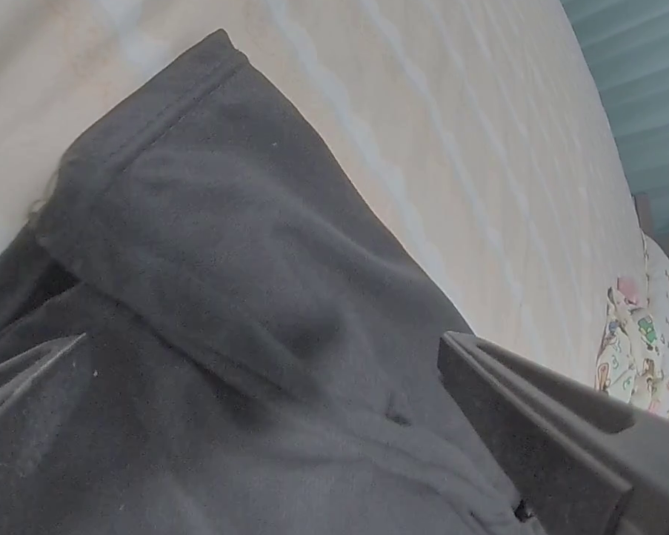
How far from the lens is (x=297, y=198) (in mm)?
138

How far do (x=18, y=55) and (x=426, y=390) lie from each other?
0.22 m

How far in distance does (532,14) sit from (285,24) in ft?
1.90

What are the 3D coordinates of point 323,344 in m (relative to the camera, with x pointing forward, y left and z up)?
(0.146, 0.004, -0.028)

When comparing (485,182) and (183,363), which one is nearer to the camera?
(183,363)

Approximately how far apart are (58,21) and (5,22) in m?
0.02

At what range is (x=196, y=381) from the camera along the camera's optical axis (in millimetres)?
115

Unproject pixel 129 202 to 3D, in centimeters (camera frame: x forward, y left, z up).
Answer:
(9.8, 5.7, 1.6)

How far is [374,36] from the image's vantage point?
200mm

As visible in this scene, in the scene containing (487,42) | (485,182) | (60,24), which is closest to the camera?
(60,24)

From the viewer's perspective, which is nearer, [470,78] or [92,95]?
[92,95]

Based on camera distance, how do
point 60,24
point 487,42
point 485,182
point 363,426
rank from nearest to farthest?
point 60,24 → point 363,426 → point 485,182 → point 487,42

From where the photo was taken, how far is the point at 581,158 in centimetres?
57.8

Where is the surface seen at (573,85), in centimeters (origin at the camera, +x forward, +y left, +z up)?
(65.9, -49.3, 32.4)

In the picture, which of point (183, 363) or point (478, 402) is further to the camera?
point (183, 363)

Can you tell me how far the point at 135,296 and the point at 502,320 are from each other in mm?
266

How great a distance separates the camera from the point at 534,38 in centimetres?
48.5

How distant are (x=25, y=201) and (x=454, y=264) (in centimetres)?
22.5

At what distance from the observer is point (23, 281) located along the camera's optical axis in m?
0.08

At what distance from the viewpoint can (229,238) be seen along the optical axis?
0.12 m

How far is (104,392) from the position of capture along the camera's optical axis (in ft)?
0.32

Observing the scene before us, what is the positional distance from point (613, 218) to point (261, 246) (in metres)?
0.93

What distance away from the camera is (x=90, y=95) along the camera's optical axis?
3.83 inches
